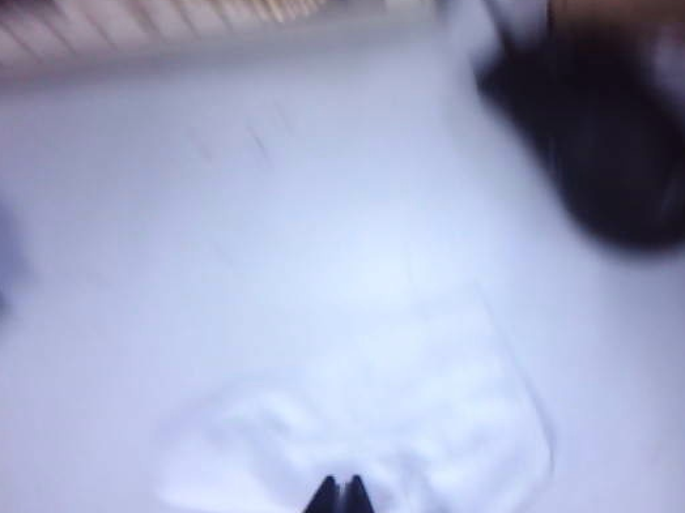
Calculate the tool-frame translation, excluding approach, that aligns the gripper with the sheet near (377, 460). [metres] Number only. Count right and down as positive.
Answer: [-0.002, 0.124]
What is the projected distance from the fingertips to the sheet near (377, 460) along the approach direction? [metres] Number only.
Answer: 0.105
